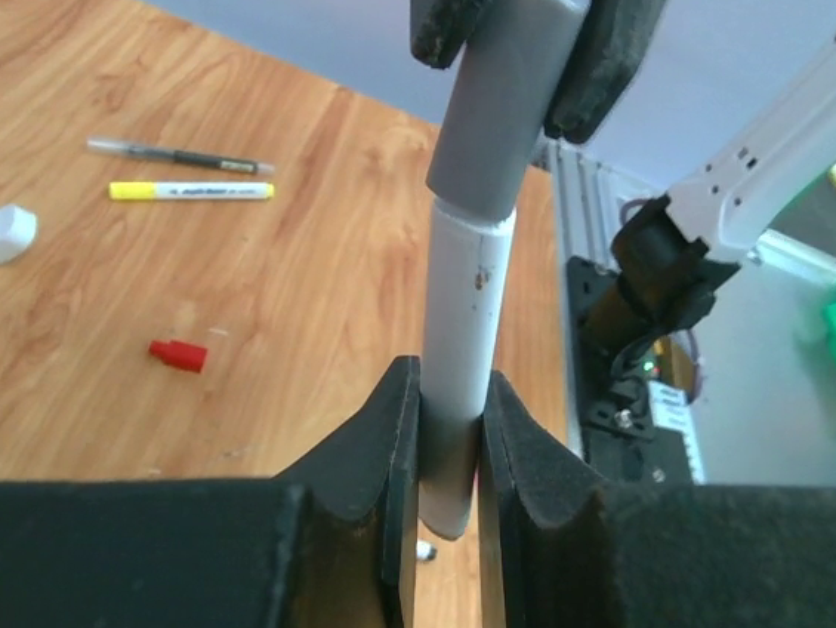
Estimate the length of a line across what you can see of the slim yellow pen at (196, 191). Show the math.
True span ≈ 12.2 cm
Edges: (108, 191), (274, 191)
Apparent span = 274 - 108 = 166 px
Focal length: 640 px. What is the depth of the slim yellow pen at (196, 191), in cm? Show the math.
Distance from the camera = focal length × true span / apparent span = 640 × 12.2 / 166 = 47.0 cm
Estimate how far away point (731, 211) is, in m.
0.439
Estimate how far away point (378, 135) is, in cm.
65.4
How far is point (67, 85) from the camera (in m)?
0.518
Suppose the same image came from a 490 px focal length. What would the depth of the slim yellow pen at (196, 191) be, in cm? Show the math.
Distance from the camera = focal length × true span / apparent span = 490 × 12.2 / 166 = 36.0 cm
